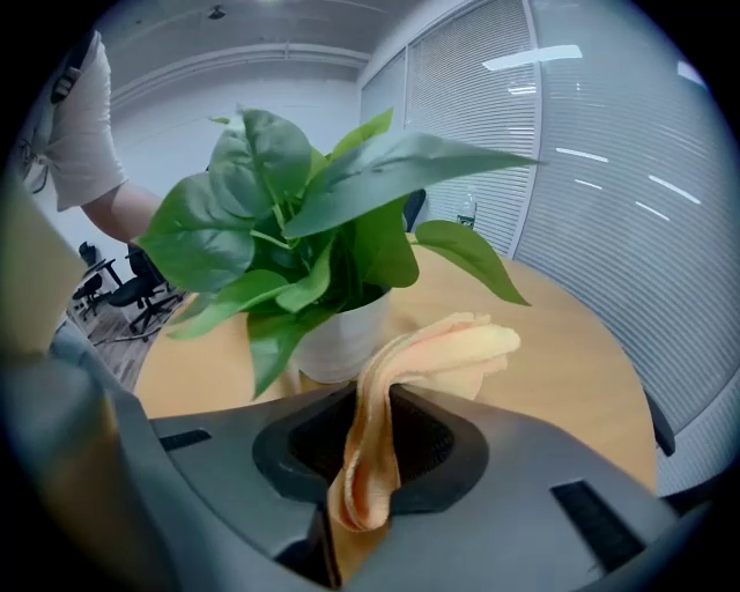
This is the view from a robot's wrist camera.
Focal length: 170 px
Question: Work out how far the spot at pixel x=426, y=201 is from the camera's viewpoint.
Answer: 113.5 centimeters

Question: Work out how far the spot at pixel x=525, y=200 is from the camera's viewpoint.
Answer: 55.8 centimeters

Question: Work out how far the spot at pixel x=441, y=207 is from the camera's viewpoint.
Answer: 102.7 centimeters

